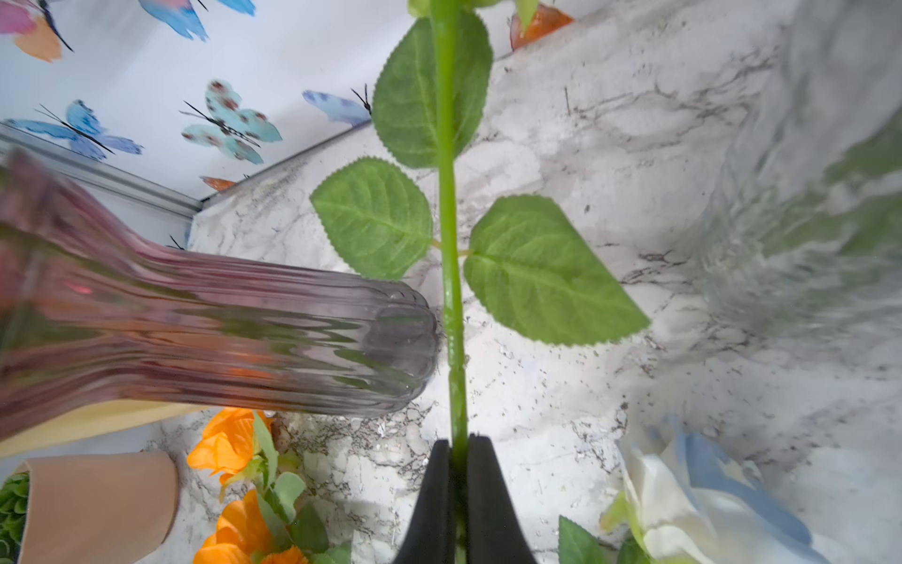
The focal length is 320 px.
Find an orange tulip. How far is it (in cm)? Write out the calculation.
Pixel: (223, 453)
Edges: (205, 428), (252, 457)
Apparent size = √((252 - 205)² + (457 - 428)²) = 55 px
Actual size ≈ 5.3 cm
Distance from the camera = focal length × actual size / apparent size = 320 × 5.3 / 55 = 30.8 cm
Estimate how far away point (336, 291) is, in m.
0.182
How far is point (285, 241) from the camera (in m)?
0.401
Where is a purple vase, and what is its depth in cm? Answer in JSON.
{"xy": [129, 318], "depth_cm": 10.6}
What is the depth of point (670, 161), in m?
0.206
